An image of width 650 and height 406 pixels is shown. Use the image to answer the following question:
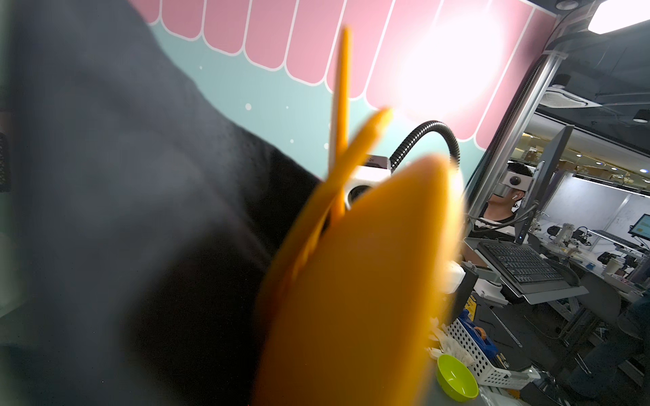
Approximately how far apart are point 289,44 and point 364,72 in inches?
7.67

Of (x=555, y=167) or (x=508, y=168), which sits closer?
(x=555, y=167)

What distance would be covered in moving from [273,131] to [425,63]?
16.45 inches

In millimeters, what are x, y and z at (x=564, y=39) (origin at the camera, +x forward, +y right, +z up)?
(503, 522, 325)

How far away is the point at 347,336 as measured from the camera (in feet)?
0.16

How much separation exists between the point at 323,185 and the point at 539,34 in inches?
30.80

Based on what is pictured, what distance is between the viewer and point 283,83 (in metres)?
0.58

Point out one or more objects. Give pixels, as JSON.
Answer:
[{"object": "napkin", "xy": [141, 210]}]

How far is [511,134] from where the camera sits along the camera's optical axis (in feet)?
1.90

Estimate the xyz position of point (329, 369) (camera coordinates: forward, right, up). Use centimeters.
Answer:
(4.9, 0.0, -3.5)

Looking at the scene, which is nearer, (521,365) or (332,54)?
(332,54)

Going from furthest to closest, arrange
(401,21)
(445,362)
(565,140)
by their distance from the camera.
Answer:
(445,362) → (401,21) → (565,140)

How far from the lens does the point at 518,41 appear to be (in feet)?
1.80

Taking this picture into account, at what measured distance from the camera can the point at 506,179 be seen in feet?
2.00

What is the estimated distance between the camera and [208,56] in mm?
570

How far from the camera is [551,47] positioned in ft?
1.73

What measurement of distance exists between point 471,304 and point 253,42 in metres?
1.09

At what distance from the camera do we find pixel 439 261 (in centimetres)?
4.7
